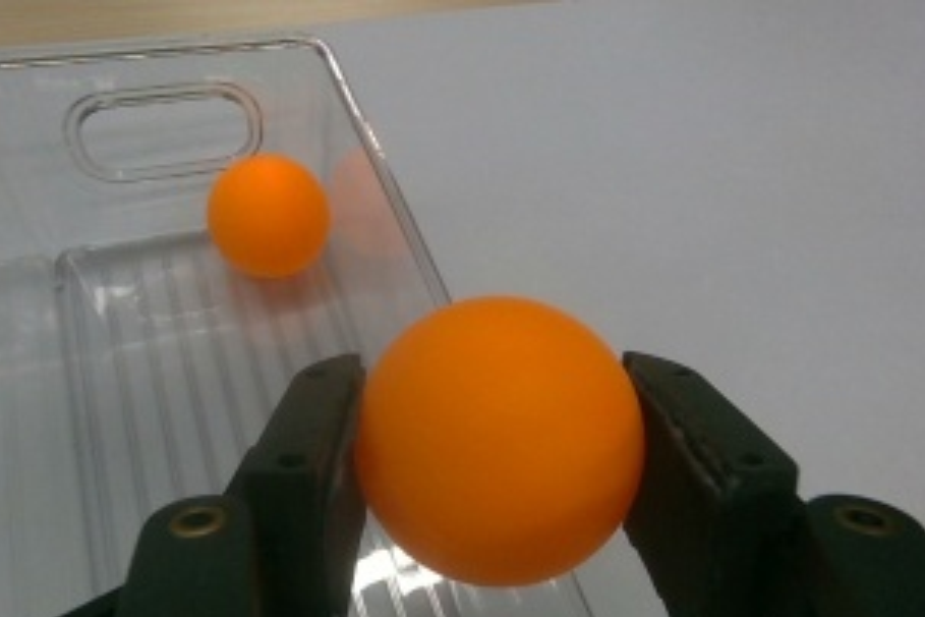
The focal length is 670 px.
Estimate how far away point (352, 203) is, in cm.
25.9
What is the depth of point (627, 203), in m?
0.286
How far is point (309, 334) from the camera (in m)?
0.227
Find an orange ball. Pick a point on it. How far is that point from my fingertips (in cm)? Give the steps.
Where the fingertips would meet: pixel (484, 410), depth ≈ 11.4 cm
Orange ball: pixel (267, 203), depth ≈ 20.6 cm
Forward = object depth - fingertip depth = 20.6 - 11.4 = 9.2 cm
Right of the fingertips ≈ -6.0 cm
Down from the fingertips ≈ -5.8 cm
Total distance = sqrt(forward^2 + right^2 + down^2) = sqrt(9.2^2 + (-6.0)^2 + (-5.8)^2) = 12.4 cm
